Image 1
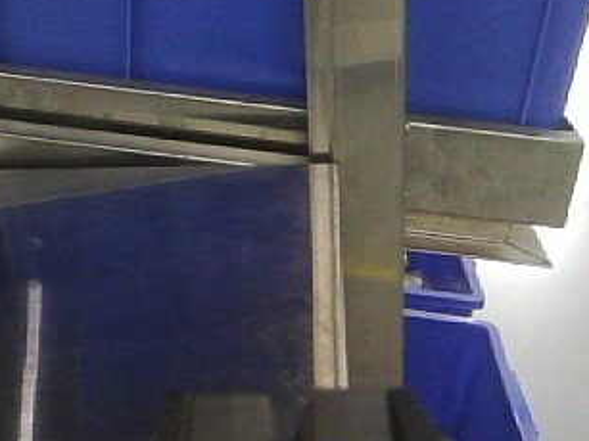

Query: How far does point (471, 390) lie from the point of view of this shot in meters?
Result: 1.307 m
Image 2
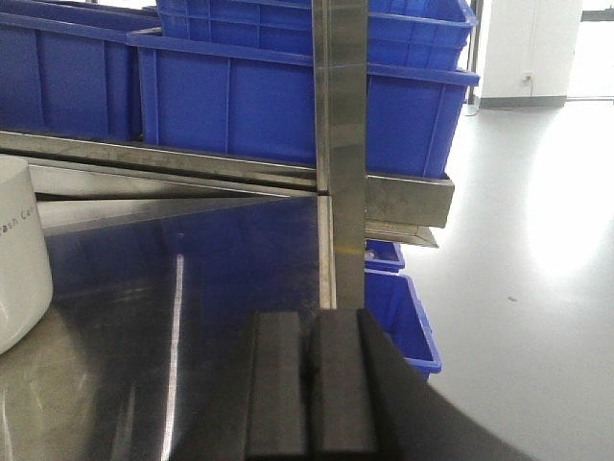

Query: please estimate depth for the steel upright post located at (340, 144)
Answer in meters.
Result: 0.592 m
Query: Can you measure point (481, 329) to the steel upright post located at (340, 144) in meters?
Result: 1.319 m
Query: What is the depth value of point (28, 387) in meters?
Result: 0.314 m
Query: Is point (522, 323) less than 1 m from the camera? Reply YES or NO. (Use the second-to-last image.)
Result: NO
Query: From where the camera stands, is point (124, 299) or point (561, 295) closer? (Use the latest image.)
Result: point (124, 299)
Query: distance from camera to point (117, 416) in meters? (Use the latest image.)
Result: 0.289 m
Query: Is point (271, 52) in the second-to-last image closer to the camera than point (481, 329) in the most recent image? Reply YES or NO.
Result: YES
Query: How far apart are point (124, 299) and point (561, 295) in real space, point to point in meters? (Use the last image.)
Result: 1.856 m
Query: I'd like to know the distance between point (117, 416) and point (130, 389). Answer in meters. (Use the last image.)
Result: 0.024 m
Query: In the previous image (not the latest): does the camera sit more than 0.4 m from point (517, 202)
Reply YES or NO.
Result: YES
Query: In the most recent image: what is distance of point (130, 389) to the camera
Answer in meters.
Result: 0.311 m
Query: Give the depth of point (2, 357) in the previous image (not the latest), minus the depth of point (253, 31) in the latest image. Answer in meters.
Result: -0.207 m
